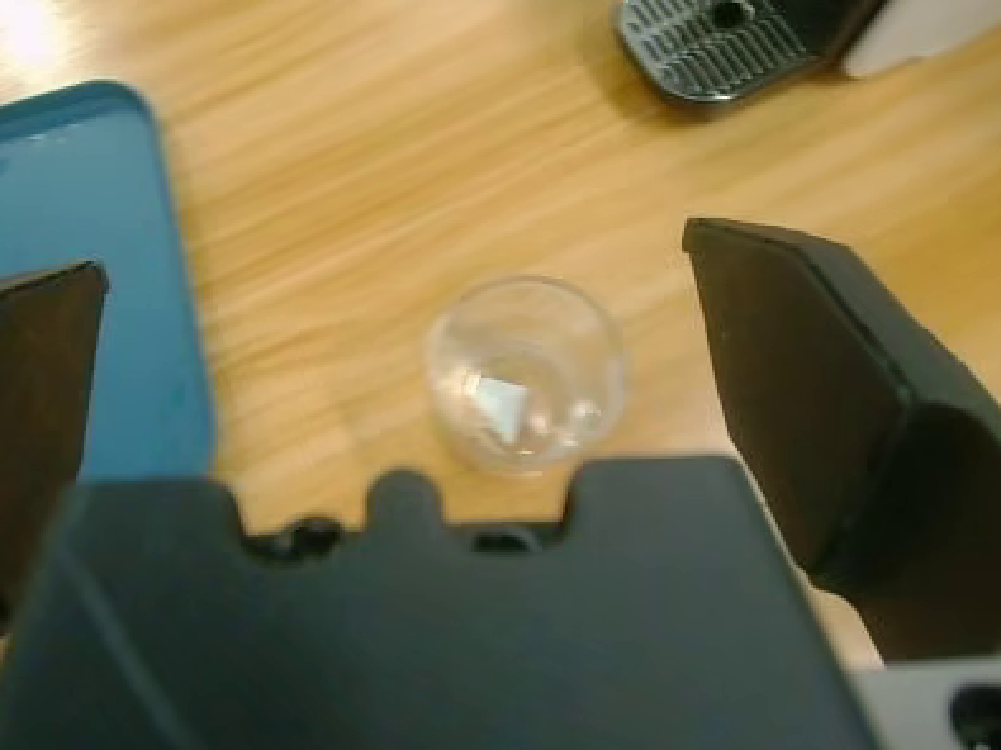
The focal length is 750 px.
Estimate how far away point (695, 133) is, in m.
0.38
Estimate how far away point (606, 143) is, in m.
0.39
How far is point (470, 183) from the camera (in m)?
0.39
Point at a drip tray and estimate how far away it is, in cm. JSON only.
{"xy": [698, 26], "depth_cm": 37.4}
